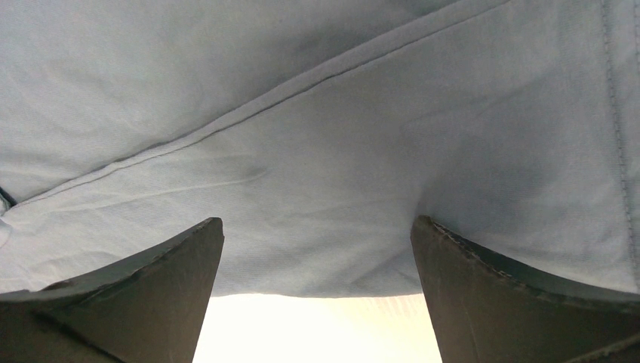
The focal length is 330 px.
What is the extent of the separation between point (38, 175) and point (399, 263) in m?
0.257

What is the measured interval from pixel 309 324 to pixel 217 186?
0.371ft

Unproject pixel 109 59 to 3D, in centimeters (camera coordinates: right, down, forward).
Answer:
(-10.6, -6.0, 16.5)

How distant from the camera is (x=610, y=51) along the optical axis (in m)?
0.102

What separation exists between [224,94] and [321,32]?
55 millimetres

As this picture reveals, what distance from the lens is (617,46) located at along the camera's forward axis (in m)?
0.100

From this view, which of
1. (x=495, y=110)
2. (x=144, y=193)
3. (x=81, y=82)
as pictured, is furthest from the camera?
(x=144, y=193)

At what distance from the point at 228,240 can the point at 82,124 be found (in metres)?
0.110

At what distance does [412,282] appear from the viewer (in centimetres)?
17.2

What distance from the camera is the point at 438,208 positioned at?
146 mm

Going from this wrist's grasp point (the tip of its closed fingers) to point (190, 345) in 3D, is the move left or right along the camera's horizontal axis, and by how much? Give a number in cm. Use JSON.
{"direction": "left", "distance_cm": 4.3}

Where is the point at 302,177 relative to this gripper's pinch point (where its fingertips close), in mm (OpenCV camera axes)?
(-6, -19, 12)

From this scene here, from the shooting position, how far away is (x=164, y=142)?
18.0 centimetres

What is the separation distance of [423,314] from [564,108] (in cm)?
12.5

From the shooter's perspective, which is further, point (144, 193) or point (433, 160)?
point (144, 193)

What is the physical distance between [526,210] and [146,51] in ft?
0.612

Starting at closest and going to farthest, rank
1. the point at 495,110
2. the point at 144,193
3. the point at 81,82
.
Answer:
1. the point at 495,110
2. the point at 81,82
3. the point at 144,193

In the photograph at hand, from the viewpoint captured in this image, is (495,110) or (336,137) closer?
(495,110)

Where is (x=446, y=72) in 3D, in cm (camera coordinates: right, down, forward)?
(4.8, -3.9, 11.9)

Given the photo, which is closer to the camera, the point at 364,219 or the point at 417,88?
the point at 417,88

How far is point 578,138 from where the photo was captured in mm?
115

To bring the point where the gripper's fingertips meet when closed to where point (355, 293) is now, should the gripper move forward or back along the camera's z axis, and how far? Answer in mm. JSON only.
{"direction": "forward", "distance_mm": 40}

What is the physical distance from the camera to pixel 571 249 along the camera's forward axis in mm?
136

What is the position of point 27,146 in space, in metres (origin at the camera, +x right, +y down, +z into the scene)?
(-0.198, -0.021, 0.220)

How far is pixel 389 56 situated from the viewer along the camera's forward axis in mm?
123

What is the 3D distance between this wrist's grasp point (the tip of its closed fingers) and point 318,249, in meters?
0.039

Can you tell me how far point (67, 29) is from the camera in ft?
0.538
